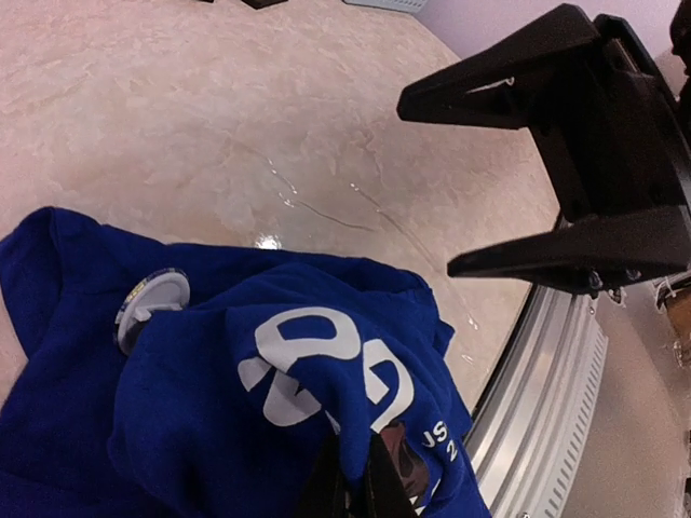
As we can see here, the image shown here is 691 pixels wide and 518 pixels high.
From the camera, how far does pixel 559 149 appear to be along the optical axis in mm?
144

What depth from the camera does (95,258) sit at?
162 mm

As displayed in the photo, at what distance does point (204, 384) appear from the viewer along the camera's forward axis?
110mm

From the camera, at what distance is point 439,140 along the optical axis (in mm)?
400

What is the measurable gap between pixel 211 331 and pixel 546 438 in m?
0.300

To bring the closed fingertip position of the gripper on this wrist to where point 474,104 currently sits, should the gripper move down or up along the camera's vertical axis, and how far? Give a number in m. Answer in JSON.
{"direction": "up", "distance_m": 0.110}

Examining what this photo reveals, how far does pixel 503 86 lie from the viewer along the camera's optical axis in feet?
0.460

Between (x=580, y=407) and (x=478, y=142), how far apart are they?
0.333m

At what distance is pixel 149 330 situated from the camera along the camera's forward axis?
118 mm

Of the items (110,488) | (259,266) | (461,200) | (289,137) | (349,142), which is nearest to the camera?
(110,488)

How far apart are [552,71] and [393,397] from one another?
131mm

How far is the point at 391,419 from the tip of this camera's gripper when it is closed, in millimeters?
17

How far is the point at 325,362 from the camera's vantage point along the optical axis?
8.3 cm

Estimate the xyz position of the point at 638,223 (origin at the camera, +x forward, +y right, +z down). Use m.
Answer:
(0.087, 0.085, -0.009)

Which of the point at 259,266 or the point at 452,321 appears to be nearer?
the point at 259,266

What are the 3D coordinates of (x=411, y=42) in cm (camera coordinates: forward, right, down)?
(51.1, 10.3, -32.7)

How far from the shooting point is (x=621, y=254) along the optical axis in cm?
8.7

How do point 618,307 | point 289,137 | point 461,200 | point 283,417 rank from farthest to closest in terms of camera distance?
point 618,307 → point 461,200 → point 289,137 → point 283,417

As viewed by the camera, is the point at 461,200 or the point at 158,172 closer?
the point at 158,172

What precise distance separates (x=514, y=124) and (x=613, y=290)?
1.521ft

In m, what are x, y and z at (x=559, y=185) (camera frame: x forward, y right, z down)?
(0.150, 0.097, -0.032)

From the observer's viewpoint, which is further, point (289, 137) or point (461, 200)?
point (461, 200)

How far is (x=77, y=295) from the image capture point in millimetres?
154

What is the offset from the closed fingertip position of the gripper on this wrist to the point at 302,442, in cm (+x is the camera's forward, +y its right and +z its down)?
(0.3, -1.2, -0.1)

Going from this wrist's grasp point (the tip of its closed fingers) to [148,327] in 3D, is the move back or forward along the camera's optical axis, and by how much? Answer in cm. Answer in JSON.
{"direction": "forward", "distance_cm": 2.7}

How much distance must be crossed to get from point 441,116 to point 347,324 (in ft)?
0.265

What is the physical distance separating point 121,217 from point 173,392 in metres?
0.140
